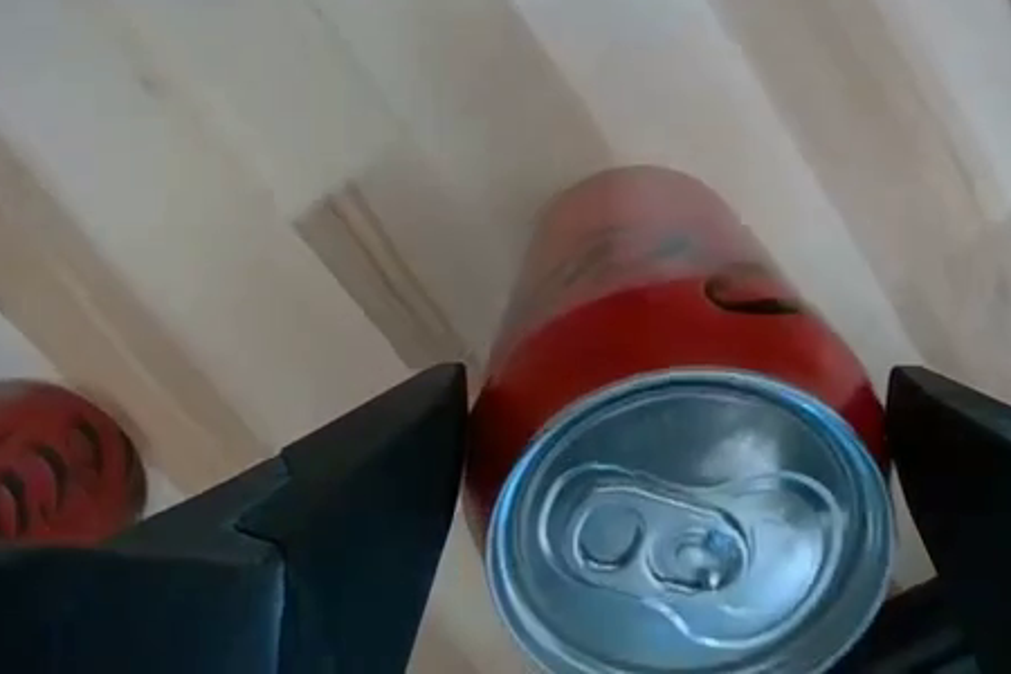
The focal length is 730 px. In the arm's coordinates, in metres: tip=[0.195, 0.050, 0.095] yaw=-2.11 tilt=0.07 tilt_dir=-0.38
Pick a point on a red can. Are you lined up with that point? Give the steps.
Red can: pixel (679, 371)
Where the gripper would land: (678, 396)
Error right in the picture: about -0.001 m
Error up in the picture: about 0.012 m
Picture right, in the arm's axes = (cos(yaw), sin(yaw)) = (cos(-2.11), sin(-2.11)) = (-0.513, -0.858)
Picture up, in the arm's axes = (-sin(yaw), cos(yaw)) = (0.858, -0.513)
Move = error right * picture right + error up * picture up = -0.001 * (-0.513, -0.858) + 0.012 * (0.858, -0.513) = (0.011, -0.005) m
New position = tip + move = (0.195, 0.050) + (0.011, -0.005) = (0.206, 0.045) m
Distance to move = sqrt(0.011^2 + (-0.005)^2) = 0.012 m
Lined up (within 0.02 m)? 0.012 < 0.02, so yes
